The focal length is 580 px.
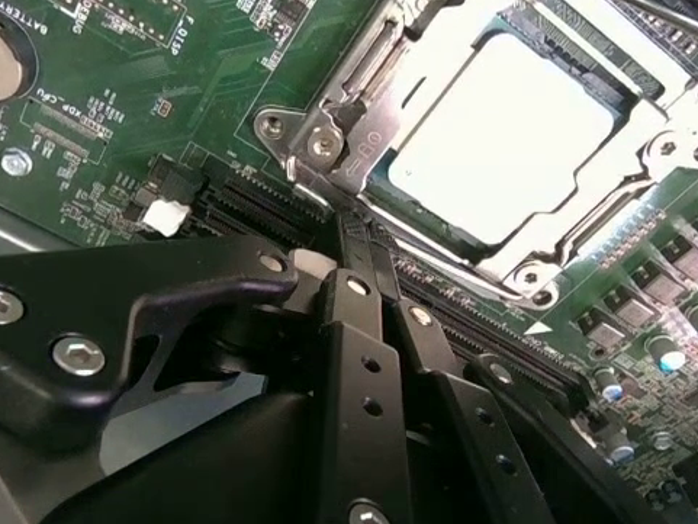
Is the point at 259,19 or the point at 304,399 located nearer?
the point at 304,399

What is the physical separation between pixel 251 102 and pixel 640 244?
11.3cm

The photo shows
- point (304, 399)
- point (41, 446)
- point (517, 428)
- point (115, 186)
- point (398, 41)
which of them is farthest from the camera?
point (115, 186)

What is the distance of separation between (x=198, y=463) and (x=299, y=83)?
0.099 meters

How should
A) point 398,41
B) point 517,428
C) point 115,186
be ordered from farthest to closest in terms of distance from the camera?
point 115,186 → point 398,41 → point 517,428

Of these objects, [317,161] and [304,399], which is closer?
[304,399]

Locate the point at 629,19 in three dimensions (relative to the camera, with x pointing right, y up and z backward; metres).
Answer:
(0.062, 0.054, -0.133)

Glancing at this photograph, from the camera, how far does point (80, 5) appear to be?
0.128 metres

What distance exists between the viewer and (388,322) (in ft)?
0.407

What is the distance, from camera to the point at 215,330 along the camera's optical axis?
0.344ft

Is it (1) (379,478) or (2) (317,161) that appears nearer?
(1) (379,478)

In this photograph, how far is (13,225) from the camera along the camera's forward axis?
155mm

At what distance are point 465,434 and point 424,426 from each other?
0.011 m

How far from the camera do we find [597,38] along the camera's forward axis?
0.134 meters

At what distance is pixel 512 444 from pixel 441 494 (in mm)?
16

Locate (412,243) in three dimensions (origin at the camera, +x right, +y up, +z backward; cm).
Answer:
(1.7, 0.5, -16.2)

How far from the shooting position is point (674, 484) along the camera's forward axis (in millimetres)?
223

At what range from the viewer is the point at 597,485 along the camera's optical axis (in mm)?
97

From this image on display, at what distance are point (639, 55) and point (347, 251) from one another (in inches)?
3.17

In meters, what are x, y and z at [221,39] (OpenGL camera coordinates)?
(-0.030, 0.052, -0.133)

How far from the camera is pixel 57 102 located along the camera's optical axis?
14.0 centimetres

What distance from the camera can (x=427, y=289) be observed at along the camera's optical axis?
0.173 m

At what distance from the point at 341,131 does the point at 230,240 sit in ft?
0.151
